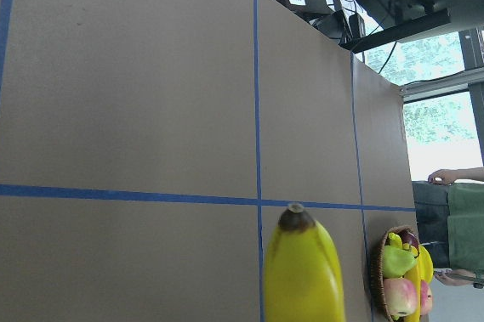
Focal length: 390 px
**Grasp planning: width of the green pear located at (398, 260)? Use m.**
Maybe 0.071 m.

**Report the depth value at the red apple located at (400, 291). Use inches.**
It's roughly 33.5 in from the lens.

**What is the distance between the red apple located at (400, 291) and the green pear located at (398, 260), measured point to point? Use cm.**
About 6.5 cm apart.

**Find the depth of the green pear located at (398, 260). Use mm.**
881 mm, roughly.

